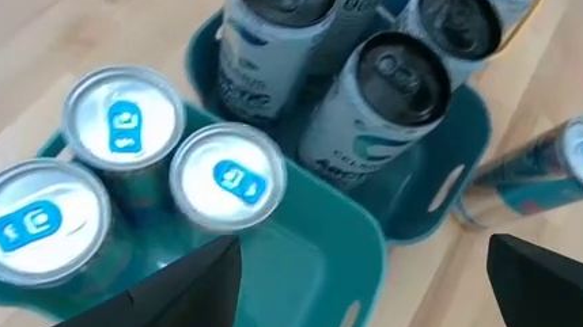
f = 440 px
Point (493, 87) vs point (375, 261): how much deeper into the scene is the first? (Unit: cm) 16 cm.
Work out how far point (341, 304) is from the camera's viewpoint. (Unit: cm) 29 cm.
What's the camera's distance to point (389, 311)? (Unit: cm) 34 cm or so.
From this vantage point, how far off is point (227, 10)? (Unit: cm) About 23 cm from the camera.
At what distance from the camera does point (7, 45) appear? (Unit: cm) About 34 cm.
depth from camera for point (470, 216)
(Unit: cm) Around 37 cm.
